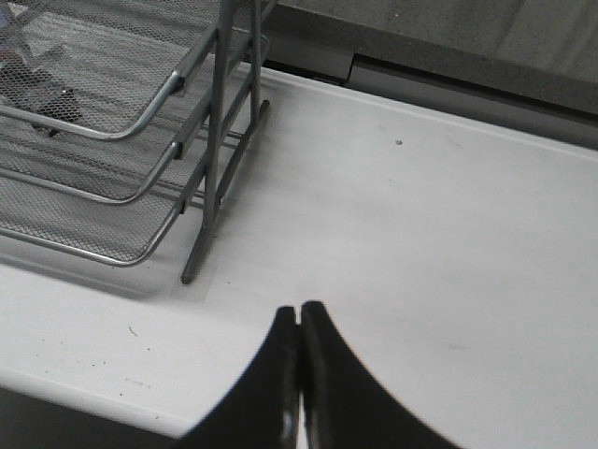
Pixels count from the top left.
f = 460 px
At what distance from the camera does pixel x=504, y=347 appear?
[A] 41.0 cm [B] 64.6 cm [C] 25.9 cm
A
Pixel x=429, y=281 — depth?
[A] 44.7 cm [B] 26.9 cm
A
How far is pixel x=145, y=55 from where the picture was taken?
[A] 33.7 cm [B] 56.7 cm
A
